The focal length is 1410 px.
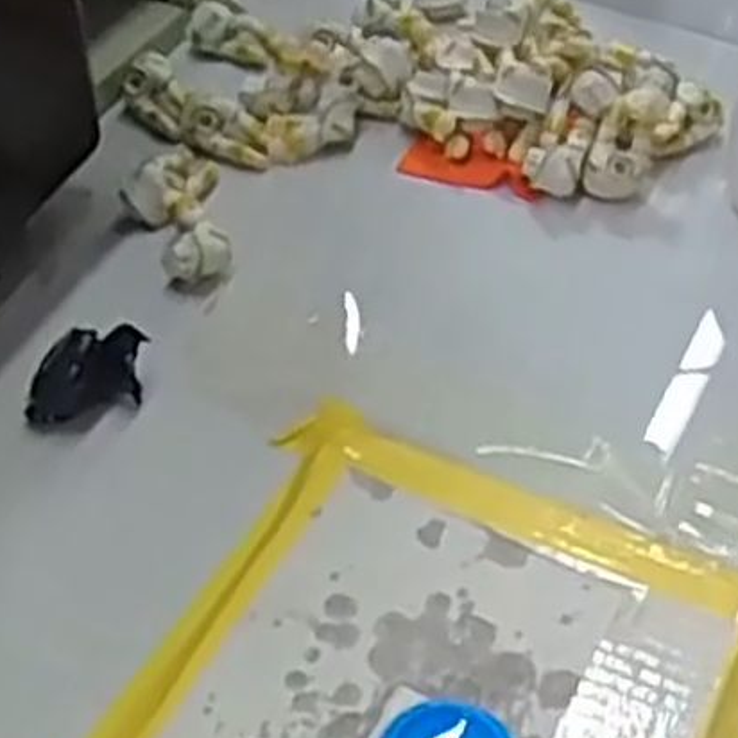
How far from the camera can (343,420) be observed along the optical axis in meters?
0.38

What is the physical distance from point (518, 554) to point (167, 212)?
0.513 feet

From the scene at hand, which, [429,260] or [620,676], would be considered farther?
[429,260]

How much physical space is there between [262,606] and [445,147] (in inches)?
7.10

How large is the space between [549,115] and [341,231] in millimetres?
77

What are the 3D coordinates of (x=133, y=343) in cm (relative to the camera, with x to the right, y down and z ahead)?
(-6.1, -0.7, 38.0)

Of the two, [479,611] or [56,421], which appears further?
[56,421]

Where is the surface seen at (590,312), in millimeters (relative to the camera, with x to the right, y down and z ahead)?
(65, -17, 412)

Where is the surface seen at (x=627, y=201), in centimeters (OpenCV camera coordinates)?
(8.3, -5.3, 44.2)

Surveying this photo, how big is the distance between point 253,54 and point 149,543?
0.674 feet

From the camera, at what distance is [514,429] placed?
380 mm

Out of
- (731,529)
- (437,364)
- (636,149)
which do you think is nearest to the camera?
(731,529)

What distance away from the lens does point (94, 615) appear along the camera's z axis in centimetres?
34.7

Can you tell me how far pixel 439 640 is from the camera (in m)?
0.33

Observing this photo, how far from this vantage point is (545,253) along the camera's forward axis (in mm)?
428

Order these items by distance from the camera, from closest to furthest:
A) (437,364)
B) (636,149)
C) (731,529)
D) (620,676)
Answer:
(620,676)
(731,529)
(437,364)
(636,149)

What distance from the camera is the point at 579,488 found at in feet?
1.19

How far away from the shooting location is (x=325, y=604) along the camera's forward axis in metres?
0.34

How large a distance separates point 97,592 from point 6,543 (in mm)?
28

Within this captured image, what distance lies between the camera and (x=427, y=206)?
44.7 centimetres

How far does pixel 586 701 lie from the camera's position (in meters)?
0.32

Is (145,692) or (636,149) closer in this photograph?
(145,692)

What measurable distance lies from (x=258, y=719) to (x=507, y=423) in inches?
4.20
